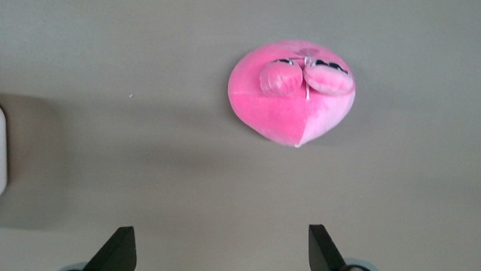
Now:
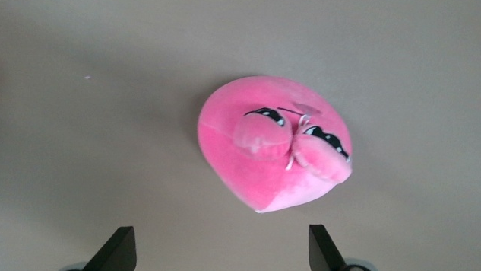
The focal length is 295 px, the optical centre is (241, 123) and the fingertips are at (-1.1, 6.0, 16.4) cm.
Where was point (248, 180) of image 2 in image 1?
[281, 120]
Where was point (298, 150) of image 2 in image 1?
[309, 78]
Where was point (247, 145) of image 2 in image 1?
[272, 85]
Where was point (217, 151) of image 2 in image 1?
[251, 108]
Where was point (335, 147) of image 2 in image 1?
[335, 68]
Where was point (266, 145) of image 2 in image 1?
[286, 79]
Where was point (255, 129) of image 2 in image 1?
[274, 71]
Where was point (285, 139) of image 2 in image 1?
[298, 72]
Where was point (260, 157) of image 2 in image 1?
[284, 91]
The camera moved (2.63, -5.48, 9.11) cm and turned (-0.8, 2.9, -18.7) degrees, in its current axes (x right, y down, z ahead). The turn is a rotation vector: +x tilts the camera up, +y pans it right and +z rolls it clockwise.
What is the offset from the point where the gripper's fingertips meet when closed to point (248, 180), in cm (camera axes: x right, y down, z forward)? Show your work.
Match in image 1: (281, 120)
Lens distortion: small
Corrected for the turn = (281, 120) rotated by (0.8, -2.9, 18.7) degrees = (266, 126)
Disparity in y = 126 - 180 = -54 px
Pixels from centre = 126 - 123 = 3 px
Depth = (focal length · move down - pixels from centre · move ahead) / disparity = (295 · (-5.48) - 3 · 9.11) / (-54) = (-1616.6 - 27.33) / (-54) = -1643.93 / (-54) = 30.4 cm
Right of the camera = (x - centre x) · depth / focal length = (248 - 241) · 30.4 / 295 = 0.7 cm
Down from the camera = (y - centre y) · depth / focal length = (180 - 123) · 30.4 / 295 = 5.9 cm
Offset = (right, down, depth) - fingertips = (0.7, 5.9, 30.4) - (-1.1, 6.0, 16.4) = (1.8, -0.1, 14.0) cm
Between the fingers? no
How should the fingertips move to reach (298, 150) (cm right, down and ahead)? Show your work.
Match in image 1: (309, 78)
Lens distortion: small
Corrected for the turn = (309, 78) rotated by (0.8, -2.9, 18.7) degrees = (305, 96)
Disparity in y = 96 - 150 = -54 px
Pixels from centre = 96 - 123 = -27 px
Depth = (focal length · move down - pixels from centre · move ahead) / disparity = (295 · (-5.48) - (-27) · 9.11) / (-54) = (-1616.6 - (-245.97)) / (-54) = -1370.63 / (-54) = 25.4 cm
Right of the camera = (x - centre x) · depth / focal length = (298 - 241) · 25.4 / 295 = 4.9 cm
Down from the camera = (y - centre y) · depth / focal length = (150 - 123) · 25.4 / 295 = 2.3 cm
Offset = (right, down, depth) - fingertips = (4.9, 2.3, 25.4) - (-1.1, 6.0, 16.4) = (6.0, -3.7, 9.0) cm
Between the fingers? no
